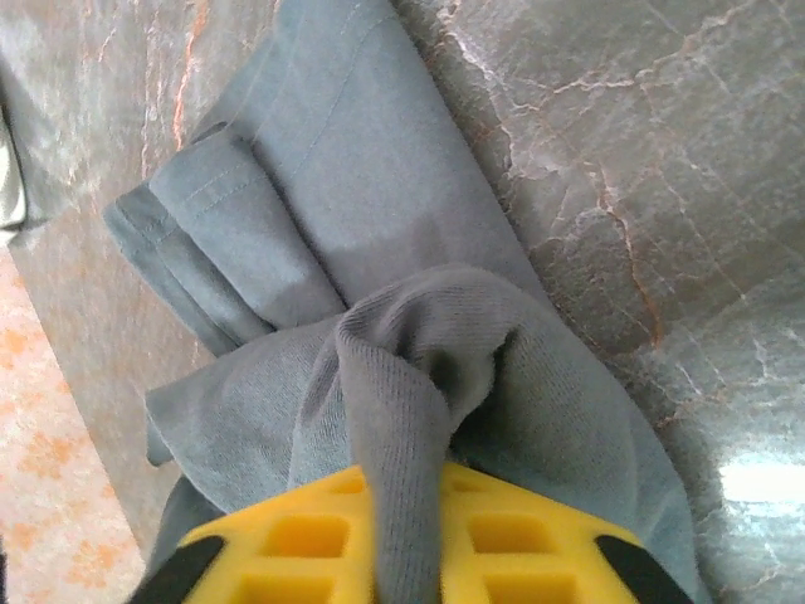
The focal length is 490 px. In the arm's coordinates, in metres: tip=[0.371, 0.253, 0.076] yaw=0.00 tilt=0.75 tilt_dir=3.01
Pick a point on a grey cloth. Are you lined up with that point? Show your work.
Grey cloth: pixel (303, 235)
Going straight down, the gripper lands at: (460, 444)
Error right in the image ≈ -0.086 m
Error up in the image ≈ 0.027 m
Image right, in the arm's axes = (cos(yaw), sin(yaw)) = (cos(0.00), sin(0.00)) = (1.000, 0.000)
Image up, in the arm's axes = (-sin(yaw), cos(yaw)) = (0.000, 1.000)
Move = error right × image right + error up × image up = -0.086 × (1.000, 0.000) + 0.027 × (0.000, 1.000) = (-0.086, 0.027) m
New position = tip + move = (0.371, 0.253) + (-0.086, 0.027) = (0.285, 0.280) m
Length of the move = √((-0.086)² + 0.027²) = 0.090 m
Lined up (within 0.02 m)? 0.090 ≥ 0.02, so no
